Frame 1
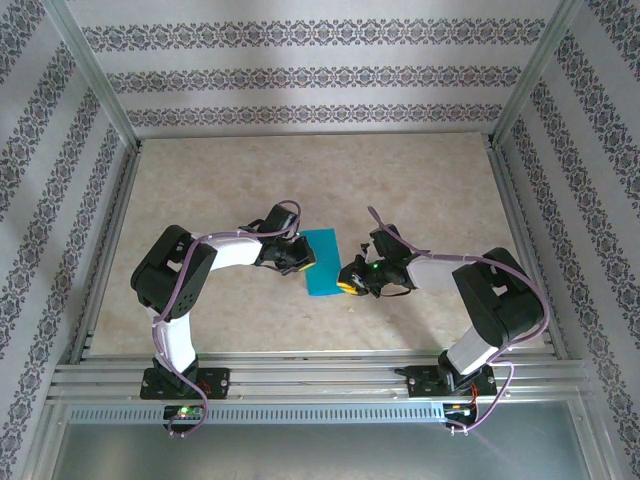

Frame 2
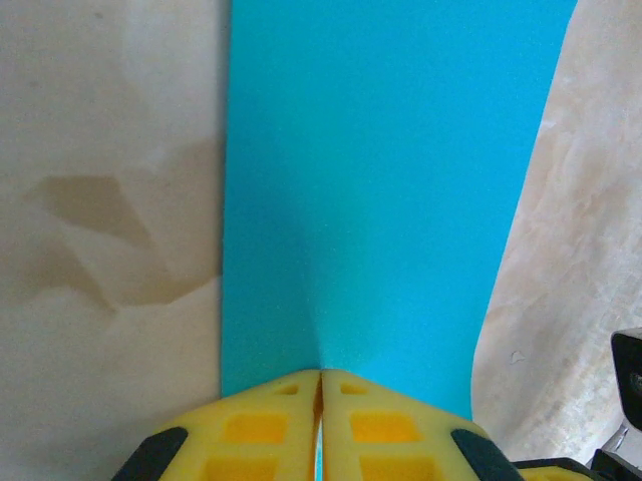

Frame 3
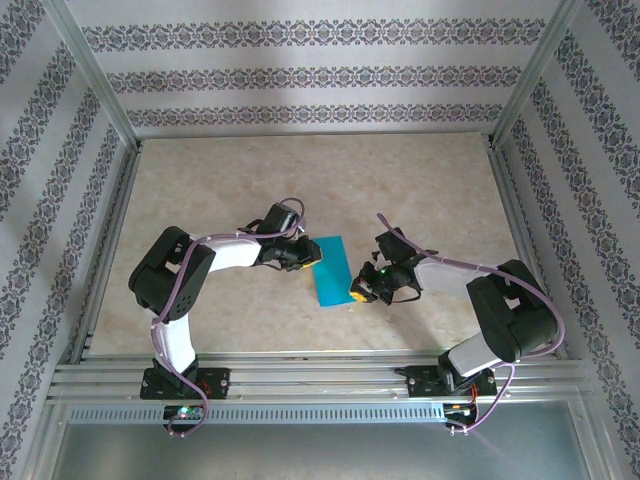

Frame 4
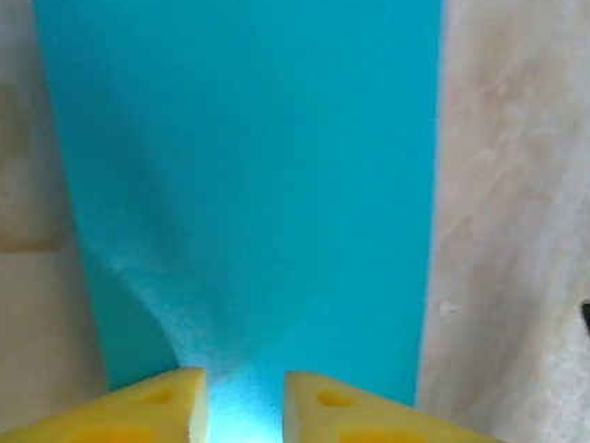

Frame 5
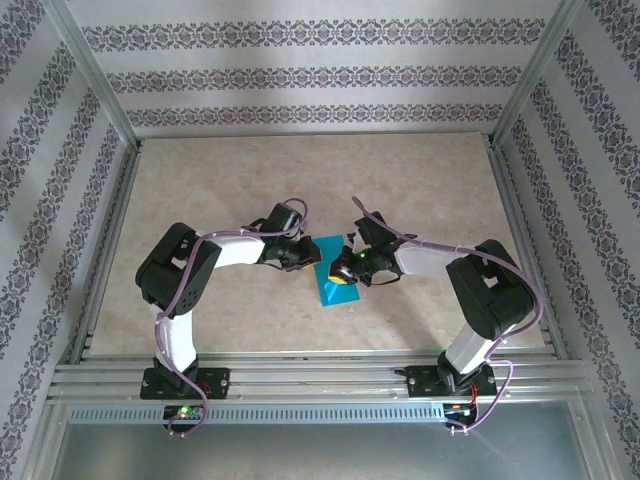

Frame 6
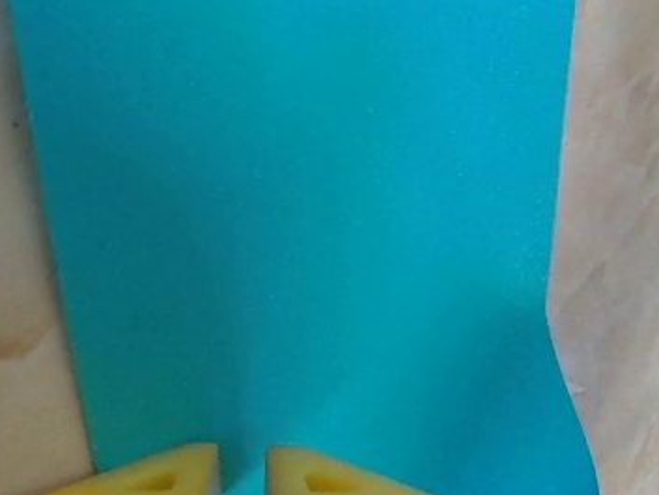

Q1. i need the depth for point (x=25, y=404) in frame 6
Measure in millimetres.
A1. 71 mm

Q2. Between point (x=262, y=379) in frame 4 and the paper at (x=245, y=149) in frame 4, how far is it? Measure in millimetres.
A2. 50 mm

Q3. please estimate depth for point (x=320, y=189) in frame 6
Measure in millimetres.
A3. 91 mm

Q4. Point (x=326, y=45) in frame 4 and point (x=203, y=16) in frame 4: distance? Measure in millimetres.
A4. 27 mm

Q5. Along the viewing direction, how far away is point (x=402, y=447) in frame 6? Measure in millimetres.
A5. 126 mm

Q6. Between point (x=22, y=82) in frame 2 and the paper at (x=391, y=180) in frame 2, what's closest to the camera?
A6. point (x=22, y=82) in frame 2

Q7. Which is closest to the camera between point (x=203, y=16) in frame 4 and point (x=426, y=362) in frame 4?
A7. point (x=203, y=16) in frame 4

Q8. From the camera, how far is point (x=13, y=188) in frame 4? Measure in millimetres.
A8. 70 mm

